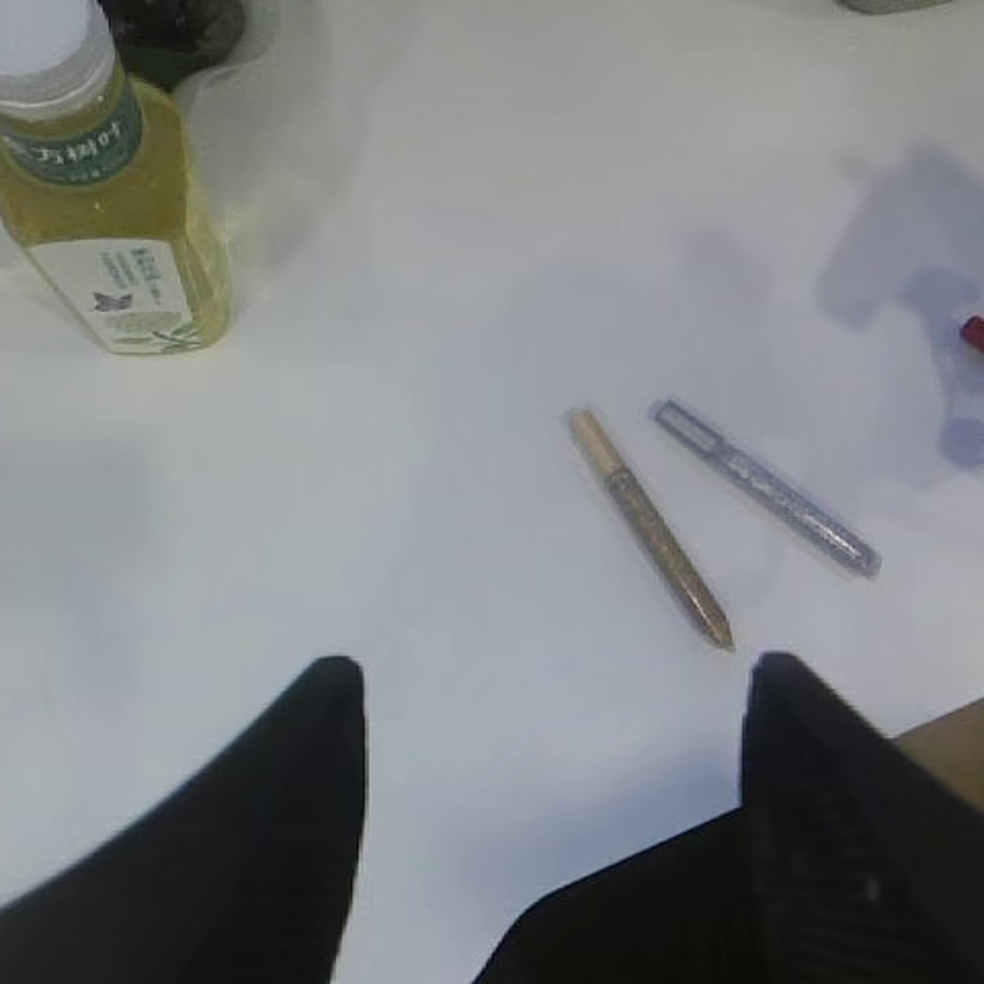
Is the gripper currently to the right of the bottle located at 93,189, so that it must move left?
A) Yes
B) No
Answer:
A
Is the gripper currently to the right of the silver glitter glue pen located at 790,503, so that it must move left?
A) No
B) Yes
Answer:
A
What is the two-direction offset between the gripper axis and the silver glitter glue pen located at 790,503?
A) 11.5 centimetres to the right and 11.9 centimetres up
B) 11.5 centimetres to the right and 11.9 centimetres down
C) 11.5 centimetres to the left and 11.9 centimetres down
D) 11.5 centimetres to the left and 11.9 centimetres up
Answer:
B
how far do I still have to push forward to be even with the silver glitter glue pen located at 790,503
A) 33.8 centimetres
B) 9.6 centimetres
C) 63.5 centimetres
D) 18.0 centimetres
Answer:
A
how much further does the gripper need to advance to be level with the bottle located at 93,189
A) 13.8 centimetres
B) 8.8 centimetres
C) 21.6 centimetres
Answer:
C
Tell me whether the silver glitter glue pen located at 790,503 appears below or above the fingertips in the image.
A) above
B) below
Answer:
A
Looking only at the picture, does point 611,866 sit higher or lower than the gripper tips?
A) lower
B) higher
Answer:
A
